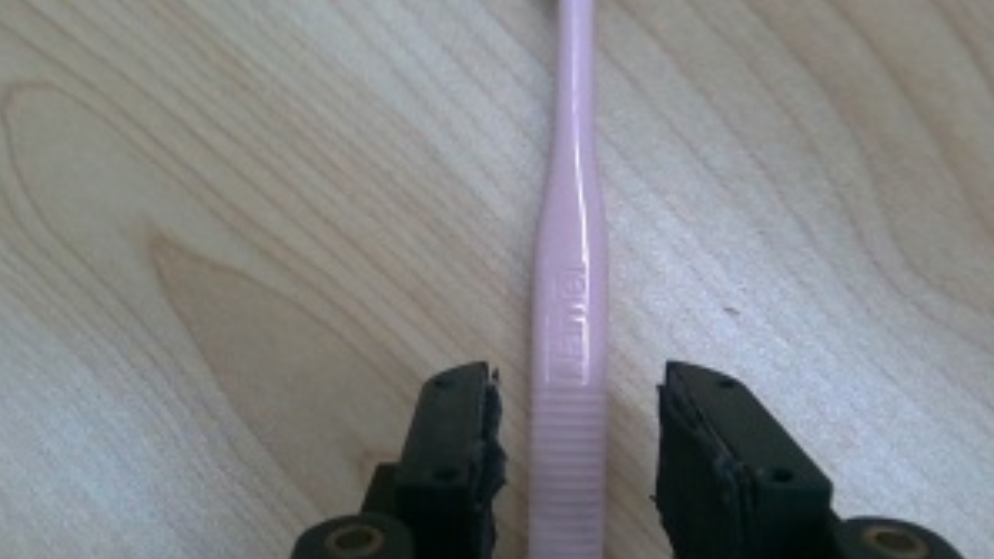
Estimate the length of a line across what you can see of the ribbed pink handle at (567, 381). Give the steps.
Physical span ≈ 1.3 cm
Opposite edges: (532, 380), (602, 382)
Span in the image = sqrt((602 - 532)^2 + (382 - 380)^2) = 70 px
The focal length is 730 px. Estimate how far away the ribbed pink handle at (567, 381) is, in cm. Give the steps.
Distance from the camera = focal length * physical span / span in the image = 730 * 1.3 / 70 = 13.6 cm
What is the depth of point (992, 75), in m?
0.131
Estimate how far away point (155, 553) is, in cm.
13.4
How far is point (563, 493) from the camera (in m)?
0.129
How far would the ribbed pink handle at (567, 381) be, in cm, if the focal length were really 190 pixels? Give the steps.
Distance from the camera = focal length * physical span / span in the image = 190 * 1.3 / 70 = 3.5 cm
